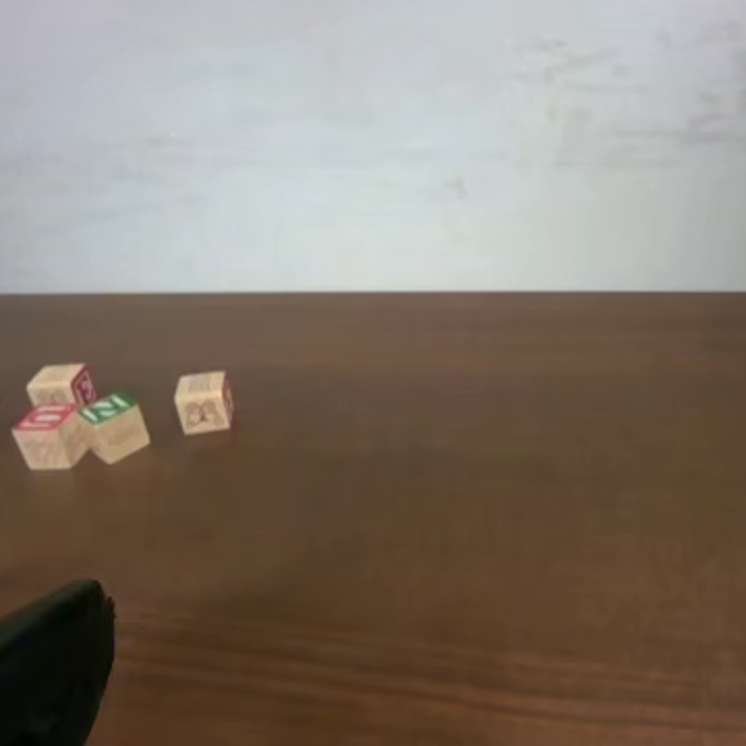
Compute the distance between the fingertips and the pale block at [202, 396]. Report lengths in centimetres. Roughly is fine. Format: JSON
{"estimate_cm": 37}
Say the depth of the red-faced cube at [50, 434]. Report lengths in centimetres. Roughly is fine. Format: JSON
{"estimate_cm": 41}
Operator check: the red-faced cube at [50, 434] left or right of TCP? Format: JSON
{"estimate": "left"}
